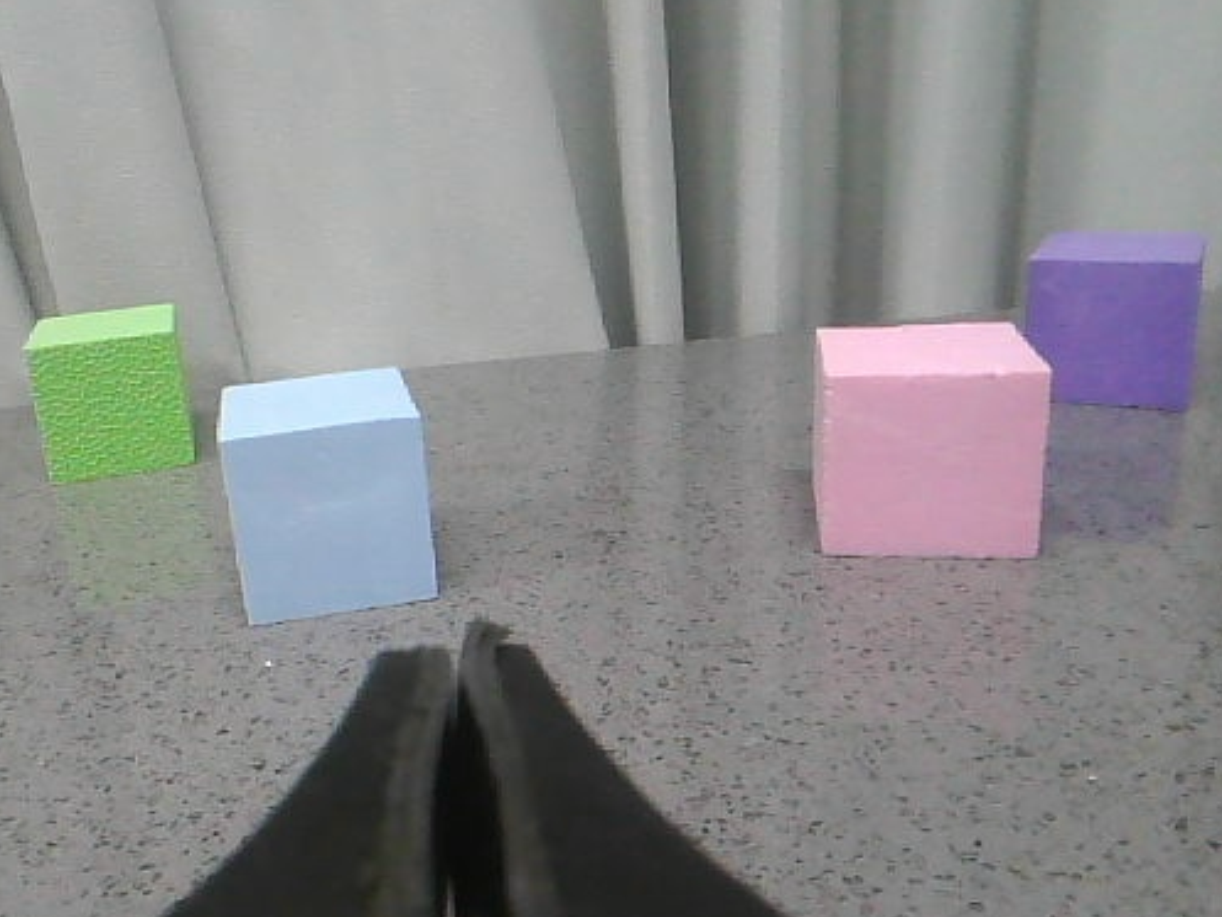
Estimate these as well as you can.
Input: Across, is the plain light blue block @ (323,495) bigger than 3 centimetres? Answer yes or no.
Output: yes
Input: The plain light blue block @ (323,495) — depth (centimetres)? Reply in plain English.
Output: 36.1 centimetres, roughly.
